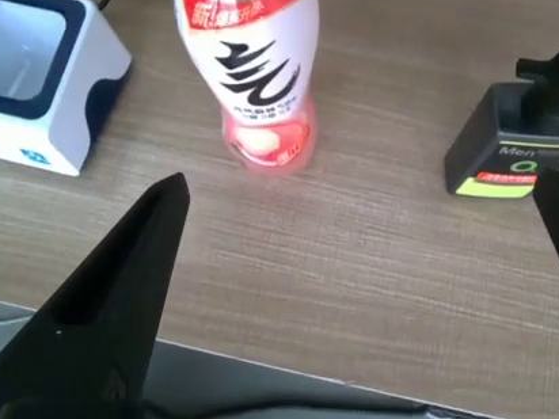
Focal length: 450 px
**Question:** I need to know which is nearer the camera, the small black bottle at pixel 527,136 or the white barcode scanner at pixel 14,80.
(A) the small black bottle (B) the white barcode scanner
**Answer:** A

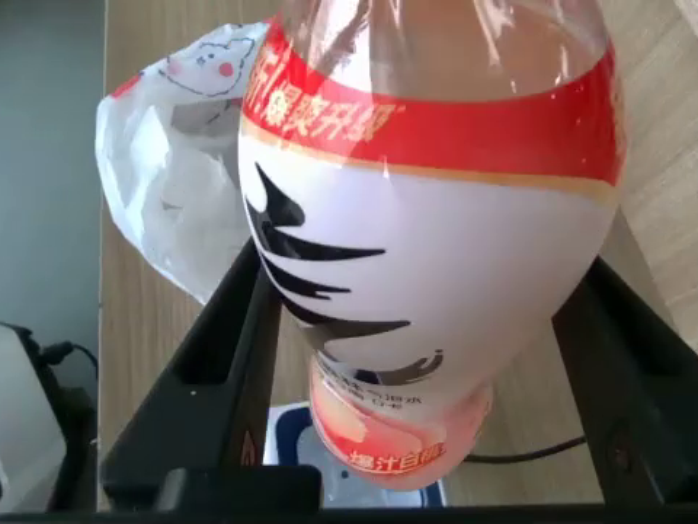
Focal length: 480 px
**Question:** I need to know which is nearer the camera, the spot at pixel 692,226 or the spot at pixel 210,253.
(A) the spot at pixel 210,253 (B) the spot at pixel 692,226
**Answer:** A

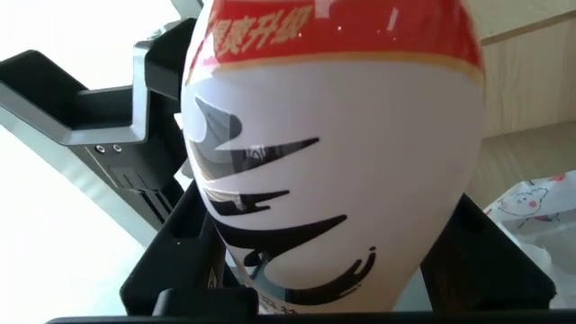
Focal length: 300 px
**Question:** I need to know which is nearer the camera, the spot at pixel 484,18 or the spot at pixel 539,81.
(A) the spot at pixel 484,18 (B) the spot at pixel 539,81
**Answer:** B

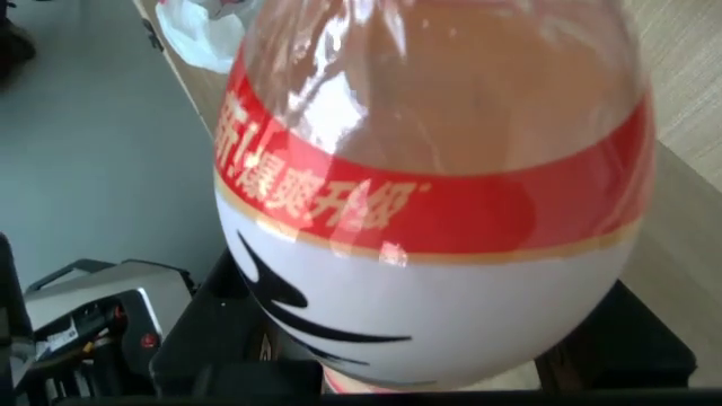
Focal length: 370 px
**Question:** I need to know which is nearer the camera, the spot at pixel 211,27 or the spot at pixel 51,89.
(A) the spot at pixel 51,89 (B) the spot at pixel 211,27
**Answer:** B

